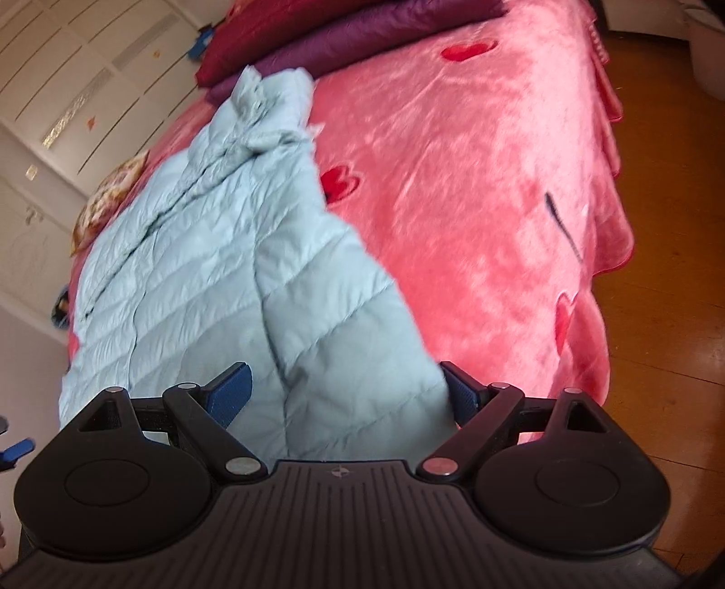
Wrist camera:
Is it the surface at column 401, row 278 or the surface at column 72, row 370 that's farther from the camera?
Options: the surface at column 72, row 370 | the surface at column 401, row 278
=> the surface at column 72, row 370
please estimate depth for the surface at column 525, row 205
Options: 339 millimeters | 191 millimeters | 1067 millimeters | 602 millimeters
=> 191 millimeters
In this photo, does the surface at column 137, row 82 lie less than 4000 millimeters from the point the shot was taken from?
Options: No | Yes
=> Yes
